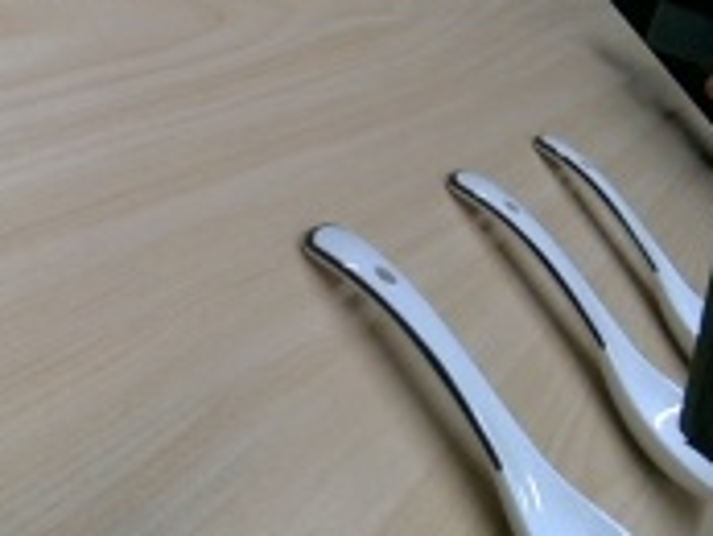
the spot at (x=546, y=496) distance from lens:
0.219 m
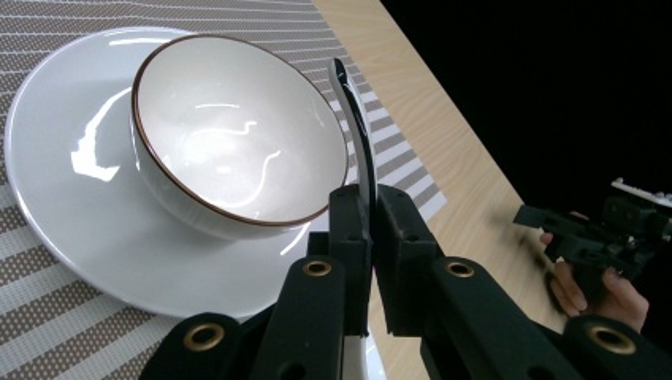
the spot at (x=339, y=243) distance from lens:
0.079 m
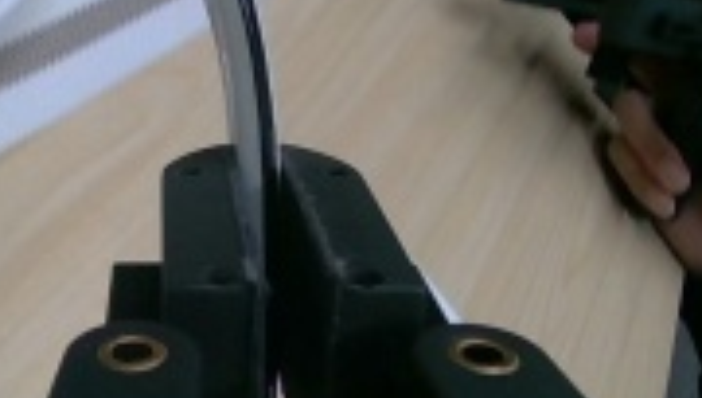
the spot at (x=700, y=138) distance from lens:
0.443 m
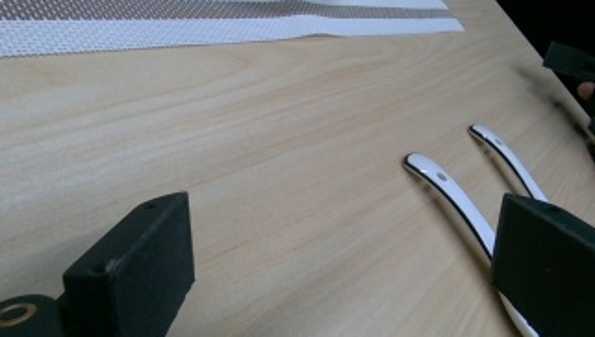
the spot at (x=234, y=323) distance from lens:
0.119 m
